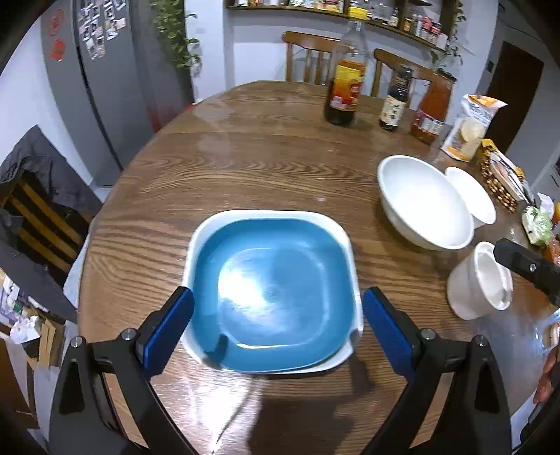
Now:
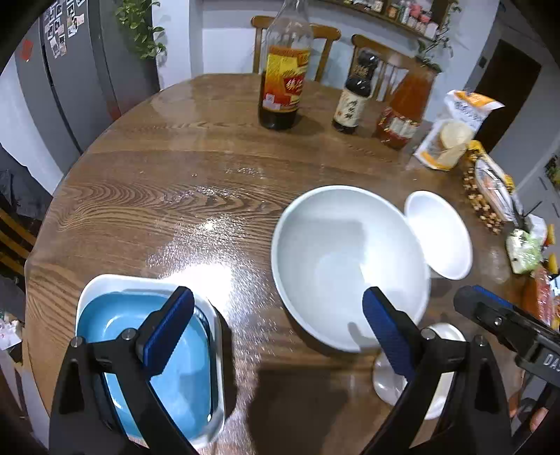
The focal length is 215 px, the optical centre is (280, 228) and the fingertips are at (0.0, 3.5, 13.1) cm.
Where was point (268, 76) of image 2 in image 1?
[337, 82]
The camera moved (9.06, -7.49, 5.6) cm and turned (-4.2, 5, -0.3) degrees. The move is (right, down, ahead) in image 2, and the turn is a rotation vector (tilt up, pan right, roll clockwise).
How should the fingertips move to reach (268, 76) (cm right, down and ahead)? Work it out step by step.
Same point in image 1: (337, 82)
Lens distortion: too large to triangulate
Estimated depth ≈ 23.5 cm
Right of the camera ≈ -1.7 cm
Down from the camera ≈ -20.4 cm
Offset = (right, down, depth) - fingertips = (-1.7, -20.4, 23.5) - (0.0, 3.5, 13.1) = (-1.7, -23.9, 10.4) cm
If I closed now, would that point be between the fingertips? no
